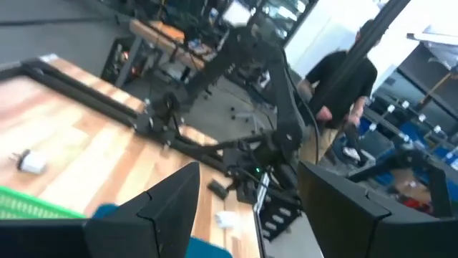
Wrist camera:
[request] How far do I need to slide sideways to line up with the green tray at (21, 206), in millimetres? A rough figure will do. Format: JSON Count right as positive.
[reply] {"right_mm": -314}
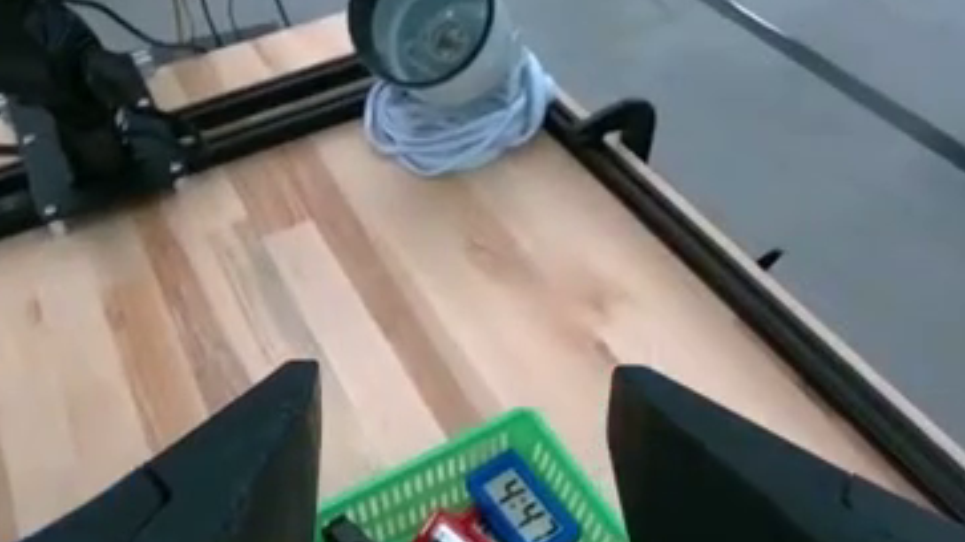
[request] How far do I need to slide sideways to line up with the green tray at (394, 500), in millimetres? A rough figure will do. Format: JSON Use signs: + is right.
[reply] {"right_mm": -8}
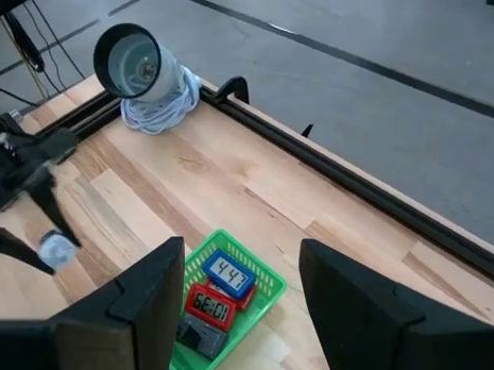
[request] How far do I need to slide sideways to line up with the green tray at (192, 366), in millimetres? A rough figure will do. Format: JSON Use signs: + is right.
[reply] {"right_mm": -33}
